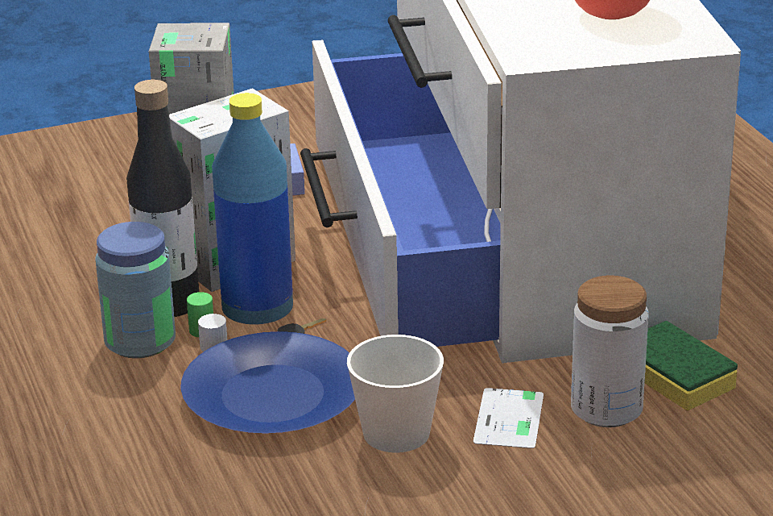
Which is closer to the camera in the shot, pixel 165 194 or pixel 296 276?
pixel 165 194

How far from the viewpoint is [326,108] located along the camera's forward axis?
2.04 m

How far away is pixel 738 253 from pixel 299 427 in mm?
535

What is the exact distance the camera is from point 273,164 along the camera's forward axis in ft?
5.89

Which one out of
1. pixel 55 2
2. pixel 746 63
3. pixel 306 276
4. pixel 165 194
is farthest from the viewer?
pixel 55 2

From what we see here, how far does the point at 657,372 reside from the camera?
68.65 inches

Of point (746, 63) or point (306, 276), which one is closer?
point (306, 276)

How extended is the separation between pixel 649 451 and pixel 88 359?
0.53m

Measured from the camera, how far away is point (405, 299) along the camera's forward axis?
177.0 cm

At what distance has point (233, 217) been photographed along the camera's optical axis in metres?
1.81

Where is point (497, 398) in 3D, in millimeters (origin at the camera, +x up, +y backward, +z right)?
(-126, -1747, 99)

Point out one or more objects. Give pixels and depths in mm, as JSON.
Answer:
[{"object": "plate", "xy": [269, 382], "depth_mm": 1770}]

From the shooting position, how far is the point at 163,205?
1.82 metres

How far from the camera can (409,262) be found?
1.75 meters

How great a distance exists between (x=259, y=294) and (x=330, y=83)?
27.5 centimetres

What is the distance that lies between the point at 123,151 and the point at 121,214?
14.7 cm

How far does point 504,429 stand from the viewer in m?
1.71

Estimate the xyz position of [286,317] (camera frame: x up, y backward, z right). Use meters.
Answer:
(-0.057, -1.874, -0.096)
